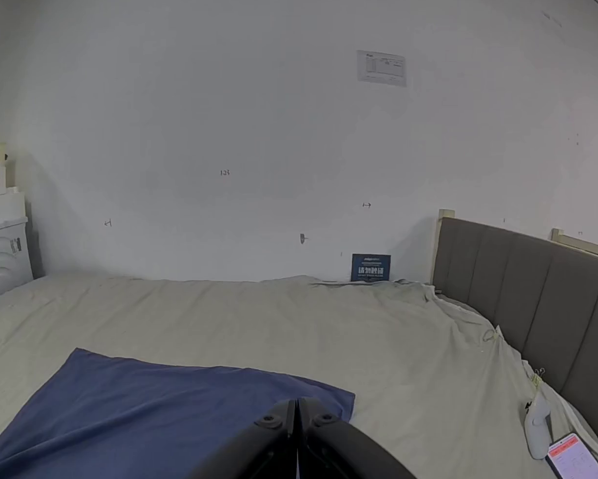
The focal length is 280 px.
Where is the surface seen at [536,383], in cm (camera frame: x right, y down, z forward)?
(50.1, 27.6, 37.8)

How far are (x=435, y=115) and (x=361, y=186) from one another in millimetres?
500

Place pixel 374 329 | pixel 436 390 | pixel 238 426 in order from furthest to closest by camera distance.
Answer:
pixel 374 329 > pixel 436 390 > pixel 238 426

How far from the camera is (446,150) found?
113.0 cm

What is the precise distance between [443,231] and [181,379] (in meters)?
1.056

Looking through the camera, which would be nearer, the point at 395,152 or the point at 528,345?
the point at 528,345

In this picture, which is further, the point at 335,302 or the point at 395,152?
the point at 395,152

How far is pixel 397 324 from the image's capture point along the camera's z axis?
71.4 centimetres

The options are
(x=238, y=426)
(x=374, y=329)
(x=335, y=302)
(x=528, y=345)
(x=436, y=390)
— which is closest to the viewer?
(x=238, y=426)

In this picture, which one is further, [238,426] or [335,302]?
[335,302]

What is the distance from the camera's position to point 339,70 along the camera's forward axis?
1.088 meters

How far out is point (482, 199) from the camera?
1157 millimetres

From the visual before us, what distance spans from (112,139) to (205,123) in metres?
0.511

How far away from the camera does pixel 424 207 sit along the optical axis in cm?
117.4

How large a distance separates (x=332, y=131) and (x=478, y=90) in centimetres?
79.1

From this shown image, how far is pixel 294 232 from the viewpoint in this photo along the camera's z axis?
120.2cm

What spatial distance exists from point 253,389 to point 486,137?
142.8 centimetres

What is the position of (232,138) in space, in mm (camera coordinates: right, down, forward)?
(-286, -443, 1144)

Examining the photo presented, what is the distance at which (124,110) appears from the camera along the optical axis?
3.668 ft

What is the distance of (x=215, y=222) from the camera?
1.199m

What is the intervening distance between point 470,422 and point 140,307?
963mm

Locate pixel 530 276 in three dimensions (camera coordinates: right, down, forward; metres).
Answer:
(0.557, 0.067, 0.511)

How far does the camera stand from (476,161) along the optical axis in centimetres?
113.0
